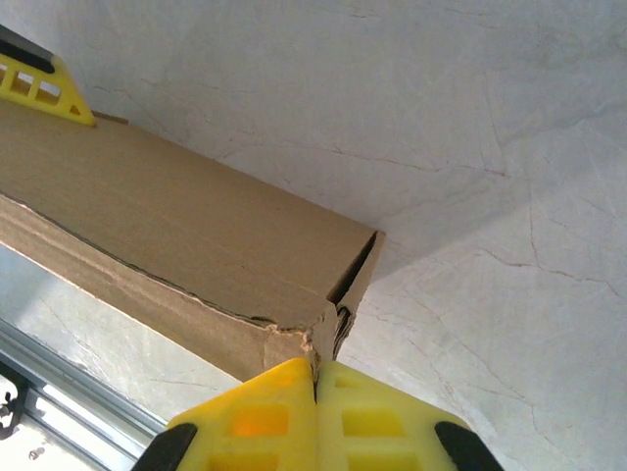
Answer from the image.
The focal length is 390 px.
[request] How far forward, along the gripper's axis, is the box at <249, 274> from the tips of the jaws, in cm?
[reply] 3.9 centimetres
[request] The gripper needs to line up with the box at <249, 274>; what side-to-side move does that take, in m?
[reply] 0.021 metres left
